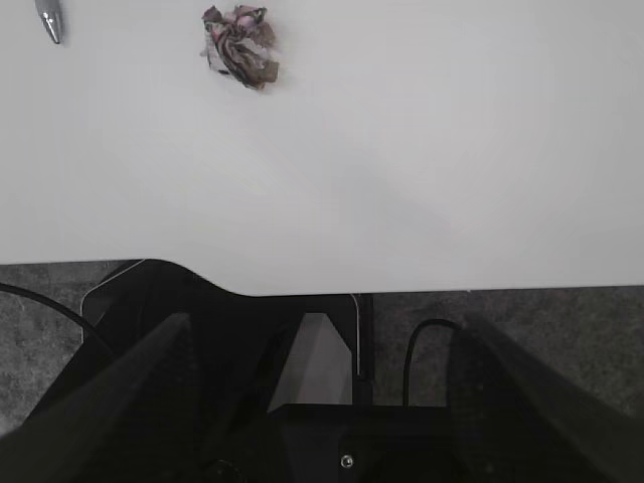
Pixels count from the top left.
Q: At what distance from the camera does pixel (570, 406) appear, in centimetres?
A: About 7.7 centimetres.
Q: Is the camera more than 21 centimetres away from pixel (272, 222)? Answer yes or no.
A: yes
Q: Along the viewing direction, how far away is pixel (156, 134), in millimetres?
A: The camera is 288 millimetres from pixel (156, 134).
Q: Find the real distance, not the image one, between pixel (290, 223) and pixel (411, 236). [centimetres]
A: Somewhere around 6.9 centimetres.
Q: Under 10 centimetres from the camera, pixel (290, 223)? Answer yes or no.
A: no
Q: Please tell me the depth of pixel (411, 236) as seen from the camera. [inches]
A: Roughly 11.0 inches.
